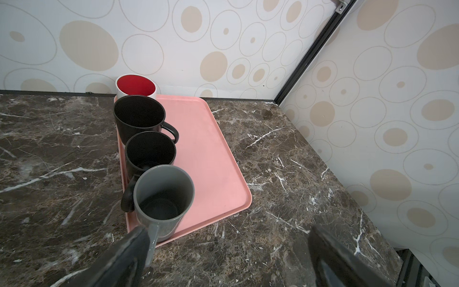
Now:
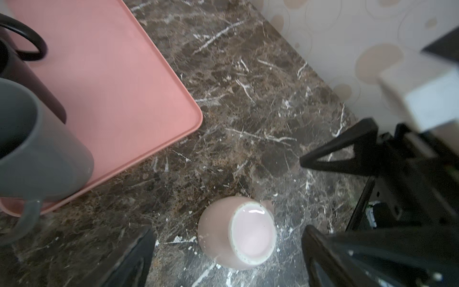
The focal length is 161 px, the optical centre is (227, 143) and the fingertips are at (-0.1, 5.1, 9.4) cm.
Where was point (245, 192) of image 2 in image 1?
[279, 275]
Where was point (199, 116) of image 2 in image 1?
[249, 197]
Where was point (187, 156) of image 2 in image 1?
[237, 229]
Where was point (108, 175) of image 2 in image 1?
[187, 231]
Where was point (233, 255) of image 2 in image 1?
out of view
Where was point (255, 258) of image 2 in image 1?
out of view
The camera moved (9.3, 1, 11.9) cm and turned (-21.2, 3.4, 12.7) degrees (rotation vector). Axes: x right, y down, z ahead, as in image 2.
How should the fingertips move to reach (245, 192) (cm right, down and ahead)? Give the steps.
Match in image 1: (279, 275)
Lens distortion: small
Corrected for the turn = (279, 275) rotated by (21.2, -3.4, -12.7) degrees = (277, 185)
Shift in x = 277 - 245 = 32 px
Pixels from centre = 277 - 227 = 50 px
Depth = (focal length · move right - pixels from centre · move ahead) / shift = (161 · 9.3 - 50 · 11.9) / 32 = (1497.3 - 595) / 32 = 902.3 / 32 = 28.2 cm
Right of the camera ≈ 3.2 cm
Down from the camera ≈ 8.1 cm
Offset = (right, down, depth) - fingertips = (3.2, 8.1, 28.2) - (-0.1, 5.1, 9.4) = (3.3, 3.0, 18.8) cm
Is that point where the fingertips would close? no
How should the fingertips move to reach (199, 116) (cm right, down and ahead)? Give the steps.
Match in image 1: (249, 197)
Lens distortion: small
Corrected for the turn = (249, 197) rotated by (21.2, -3.4, -12.7) degrees = (243, 131)
Shift in x = 243 - 199 = 44 px
Pixels from centre = 243 - 227 = 16 px
Depth = (focal length · move right - pixels from centre · move ahead) / shift = (161 · 9.3 - 16 · 11.9) / 44 = (1497.3 - 190.4) / 44 = 1306.9 / 44 = 29.7 cm
Right of the camera ≈ -5.2 cm
Down from the camera ≈ -4.7 cm
Offset = (right, down, depth) - fingertips = (-5.2, -4.7, 29.7) - (-0.1, 5.1, 9.4) = (-5.1, -9.8, 20.3) cm
Is that point where the fingertips would close? no
